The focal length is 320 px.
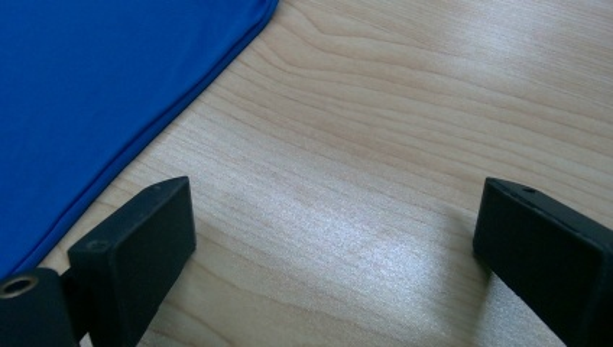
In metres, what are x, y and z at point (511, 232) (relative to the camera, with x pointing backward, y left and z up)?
(-0.073, -0.048, -0.014)

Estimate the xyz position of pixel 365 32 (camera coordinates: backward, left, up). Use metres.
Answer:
(-0.145, -0.027, 0.065)

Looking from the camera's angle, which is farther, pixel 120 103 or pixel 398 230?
pixel 120 103

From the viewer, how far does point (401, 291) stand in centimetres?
9.3

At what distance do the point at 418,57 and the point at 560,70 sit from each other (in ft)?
0.197

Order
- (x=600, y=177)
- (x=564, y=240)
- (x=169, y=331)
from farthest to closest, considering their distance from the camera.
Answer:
(x=600, y=177)
(x=169, y=331)
(x=564, y=240)

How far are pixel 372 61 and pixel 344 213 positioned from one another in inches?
2.80

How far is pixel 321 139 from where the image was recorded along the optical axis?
0.118 meters

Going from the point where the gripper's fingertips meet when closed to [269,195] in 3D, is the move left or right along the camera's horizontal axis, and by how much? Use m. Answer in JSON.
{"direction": "left", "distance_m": 0.021}

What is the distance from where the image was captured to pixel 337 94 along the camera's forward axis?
0.128m

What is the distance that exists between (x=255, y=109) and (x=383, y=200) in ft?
0.199

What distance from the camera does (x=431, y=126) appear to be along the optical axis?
0.120m

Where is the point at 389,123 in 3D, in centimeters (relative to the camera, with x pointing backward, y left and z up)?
(-12.1, -3.2, 1.9)

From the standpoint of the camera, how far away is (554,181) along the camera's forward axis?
0.109 meters

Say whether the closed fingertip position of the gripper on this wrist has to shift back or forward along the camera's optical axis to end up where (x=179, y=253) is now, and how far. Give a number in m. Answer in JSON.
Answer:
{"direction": "back", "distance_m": 0.033}

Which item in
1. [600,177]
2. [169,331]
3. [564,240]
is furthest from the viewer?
[600,177]

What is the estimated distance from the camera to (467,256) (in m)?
0.098

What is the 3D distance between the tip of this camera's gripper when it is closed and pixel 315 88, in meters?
0.045

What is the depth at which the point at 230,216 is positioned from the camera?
10.5cm

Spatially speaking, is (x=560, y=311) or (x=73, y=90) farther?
(x=73, y=90)

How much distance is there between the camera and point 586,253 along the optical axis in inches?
2.23

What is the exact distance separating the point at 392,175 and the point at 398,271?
33 millimetres

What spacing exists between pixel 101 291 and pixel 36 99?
113 millimetres

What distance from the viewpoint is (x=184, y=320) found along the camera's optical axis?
90mm

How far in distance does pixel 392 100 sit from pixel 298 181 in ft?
0.170

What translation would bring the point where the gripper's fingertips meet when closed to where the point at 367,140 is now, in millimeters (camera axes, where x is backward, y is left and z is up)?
(-5, -14, 19)

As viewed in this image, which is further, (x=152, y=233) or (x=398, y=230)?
(x=398, y=230)
